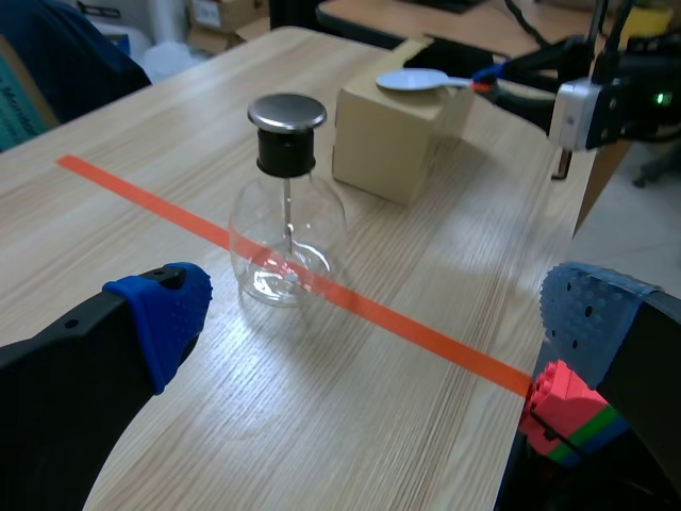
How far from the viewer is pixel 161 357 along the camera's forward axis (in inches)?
3.59

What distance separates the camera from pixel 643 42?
0.283 meters

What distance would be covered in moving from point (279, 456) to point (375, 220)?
0.792 ft

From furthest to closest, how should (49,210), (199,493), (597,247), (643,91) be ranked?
(597,247)
(49,210)
(643,91)
(199,493)

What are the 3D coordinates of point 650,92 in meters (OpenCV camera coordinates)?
(0.205, -0.115, 0.277)

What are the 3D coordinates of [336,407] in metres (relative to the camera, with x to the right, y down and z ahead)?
(-0.005, 0.099, 0.290)

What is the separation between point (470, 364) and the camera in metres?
0.319

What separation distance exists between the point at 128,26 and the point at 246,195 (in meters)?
2.711

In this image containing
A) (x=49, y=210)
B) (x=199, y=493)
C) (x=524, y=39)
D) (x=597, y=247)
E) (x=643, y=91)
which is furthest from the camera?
(x=597, y=247)

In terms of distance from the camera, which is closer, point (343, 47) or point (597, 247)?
point (343, 47)

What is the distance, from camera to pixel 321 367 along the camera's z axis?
310 millimetres

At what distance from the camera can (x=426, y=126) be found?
0.376m

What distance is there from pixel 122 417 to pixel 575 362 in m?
0.099

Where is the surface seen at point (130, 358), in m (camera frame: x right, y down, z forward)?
(-0.043, 0.019, 0.083)

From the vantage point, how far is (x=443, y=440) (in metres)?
0.279

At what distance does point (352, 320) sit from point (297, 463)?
0.117 metres

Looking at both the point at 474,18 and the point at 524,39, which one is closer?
the point at 524,39

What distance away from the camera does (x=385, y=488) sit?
257mm

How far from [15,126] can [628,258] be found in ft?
5.728

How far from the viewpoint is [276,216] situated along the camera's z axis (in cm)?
29.5

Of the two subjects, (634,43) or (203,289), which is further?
(634,43)

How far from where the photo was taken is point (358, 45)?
2.417ft

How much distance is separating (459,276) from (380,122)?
161mm
